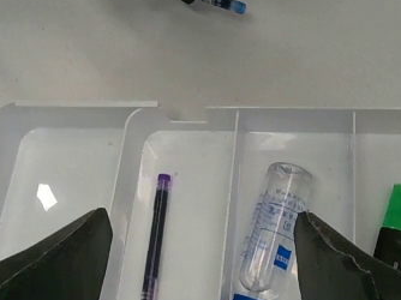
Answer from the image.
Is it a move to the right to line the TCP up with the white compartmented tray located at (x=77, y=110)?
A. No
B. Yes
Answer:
A.
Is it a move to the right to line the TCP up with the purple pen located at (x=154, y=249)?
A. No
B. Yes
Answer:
A.
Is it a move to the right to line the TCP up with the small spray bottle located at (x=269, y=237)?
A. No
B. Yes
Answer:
B.
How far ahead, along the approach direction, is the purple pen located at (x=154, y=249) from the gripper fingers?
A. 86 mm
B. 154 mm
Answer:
A.
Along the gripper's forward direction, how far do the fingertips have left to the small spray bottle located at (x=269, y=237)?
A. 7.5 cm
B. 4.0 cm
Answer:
A.
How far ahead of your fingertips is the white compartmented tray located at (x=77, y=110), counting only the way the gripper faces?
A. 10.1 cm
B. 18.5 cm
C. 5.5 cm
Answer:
B.
